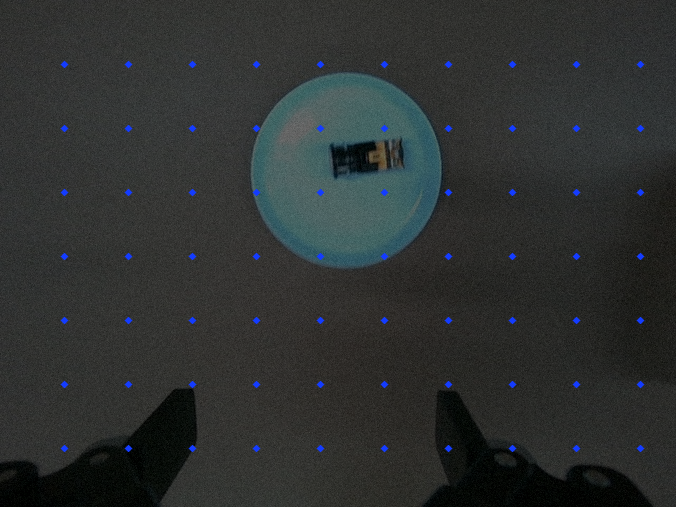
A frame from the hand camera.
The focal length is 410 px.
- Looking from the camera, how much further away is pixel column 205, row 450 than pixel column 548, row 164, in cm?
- Roughly 9.6 centimeters.
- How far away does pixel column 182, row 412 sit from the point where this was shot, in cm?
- Roughly 13.8 centimeters.
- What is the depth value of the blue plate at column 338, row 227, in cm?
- Roughly 42.8 centimeters.
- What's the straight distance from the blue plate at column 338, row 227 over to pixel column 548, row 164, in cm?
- Roughly 22.2 centimeters.
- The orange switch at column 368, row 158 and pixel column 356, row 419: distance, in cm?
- Roughly 30.9 centimeters.
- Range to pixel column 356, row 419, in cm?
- Roughly 49.2 centimeters.
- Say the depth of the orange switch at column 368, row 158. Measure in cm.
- Roughly 37.5 centimeters.
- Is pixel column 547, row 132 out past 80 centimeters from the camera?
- No.
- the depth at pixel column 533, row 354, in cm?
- Roughly 46.5 centimeters.
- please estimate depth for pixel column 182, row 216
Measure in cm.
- Roughly 43.1 centimeters.
